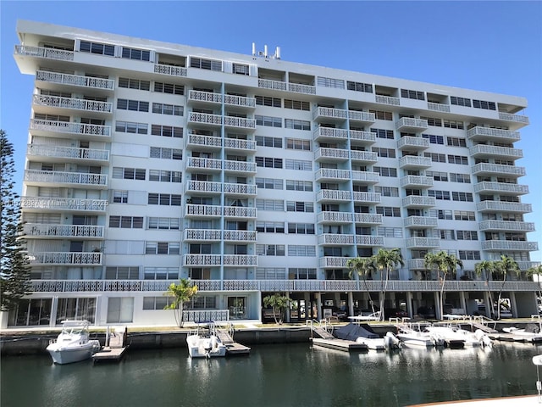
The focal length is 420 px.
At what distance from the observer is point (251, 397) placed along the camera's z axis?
71.1ft

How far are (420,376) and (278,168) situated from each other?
29469mm

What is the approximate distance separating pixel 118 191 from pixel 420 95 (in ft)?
134

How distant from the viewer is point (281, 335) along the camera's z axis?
1527 inches

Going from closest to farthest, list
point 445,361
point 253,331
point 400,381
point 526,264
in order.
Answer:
1. point 400,381
2. point 445,361
3. point 253,331
4. point 526,264

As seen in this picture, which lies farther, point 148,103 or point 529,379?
point 148,103

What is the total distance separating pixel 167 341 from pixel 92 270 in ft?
38.6

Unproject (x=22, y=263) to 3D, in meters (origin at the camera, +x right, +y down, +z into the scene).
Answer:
(-22.06, 5.30, 37.34)

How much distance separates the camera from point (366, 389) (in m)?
23.2

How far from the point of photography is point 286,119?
52.1 meters

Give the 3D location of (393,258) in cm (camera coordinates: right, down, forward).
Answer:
(1324, 591, 4550)

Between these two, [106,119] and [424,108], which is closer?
[106,119]

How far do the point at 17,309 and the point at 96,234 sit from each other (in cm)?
923

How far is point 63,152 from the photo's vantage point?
138ft

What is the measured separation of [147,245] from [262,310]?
45.3ft

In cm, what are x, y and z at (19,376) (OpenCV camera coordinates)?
(-1526, 1052, 2556)

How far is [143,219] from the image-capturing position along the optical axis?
144 feet

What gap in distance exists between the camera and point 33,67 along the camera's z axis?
4431 centimetres

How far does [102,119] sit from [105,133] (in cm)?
234

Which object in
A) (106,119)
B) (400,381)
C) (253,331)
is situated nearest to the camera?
(400,381)

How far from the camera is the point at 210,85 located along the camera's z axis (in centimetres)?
4884

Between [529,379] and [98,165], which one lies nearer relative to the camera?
[529,379]

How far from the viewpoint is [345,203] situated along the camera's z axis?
51.1m
